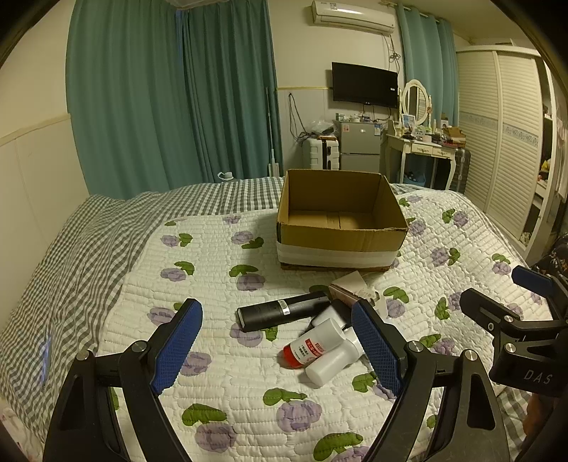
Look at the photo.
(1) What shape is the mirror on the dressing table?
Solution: The mirror is oval.
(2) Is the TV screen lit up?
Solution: No, the screen is dark.
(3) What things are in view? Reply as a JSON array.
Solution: ["bed", "quilt with purple flowers", "cardboard box", "black tube", "white bottle with red cap", "curtains", "television", "air conditioner", "small fridge", "dressing table", "oval mirror", "wardrobe", "robot gripper"]
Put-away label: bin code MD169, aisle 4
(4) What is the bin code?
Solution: MD169
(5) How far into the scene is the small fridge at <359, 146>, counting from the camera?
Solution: 69.0 inches
